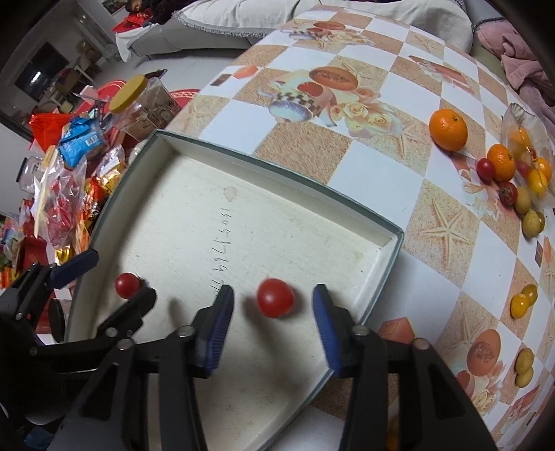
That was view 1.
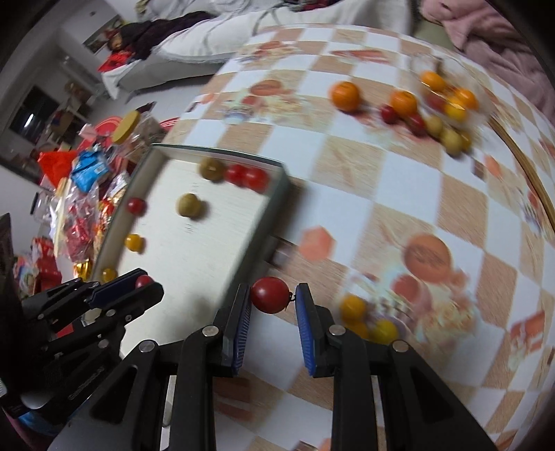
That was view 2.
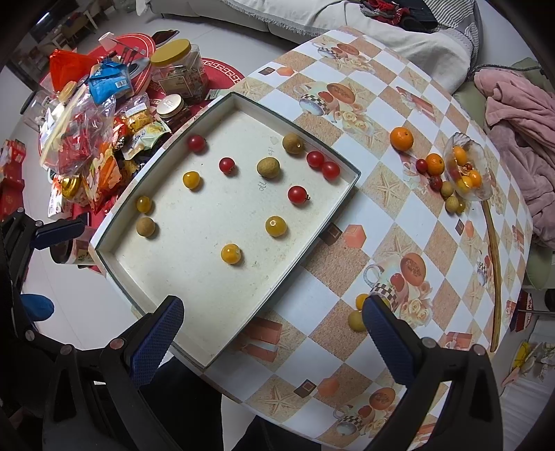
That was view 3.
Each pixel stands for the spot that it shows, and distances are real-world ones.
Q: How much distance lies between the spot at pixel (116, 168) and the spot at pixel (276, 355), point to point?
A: It comes to 44.9cm.
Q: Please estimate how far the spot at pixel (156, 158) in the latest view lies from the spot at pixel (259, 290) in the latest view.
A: Roughly 23.8cm.
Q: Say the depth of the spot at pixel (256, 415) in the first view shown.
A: The spot at pixel (256, 415) in the first view shown sits about 11.5cm away.
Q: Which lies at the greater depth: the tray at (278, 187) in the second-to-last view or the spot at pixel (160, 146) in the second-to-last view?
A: The spot at pixel (160, 146) in the second-to-last view is the farther one.
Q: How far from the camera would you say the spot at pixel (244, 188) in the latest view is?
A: Maybe 25.5cm.
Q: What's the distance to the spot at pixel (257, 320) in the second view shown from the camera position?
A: It's roughly 18.0cm from the lens.
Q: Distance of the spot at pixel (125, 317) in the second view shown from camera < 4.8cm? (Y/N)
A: N.
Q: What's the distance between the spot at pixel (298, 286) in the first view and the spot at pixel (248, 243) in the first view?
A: Roughly 4.4cm.
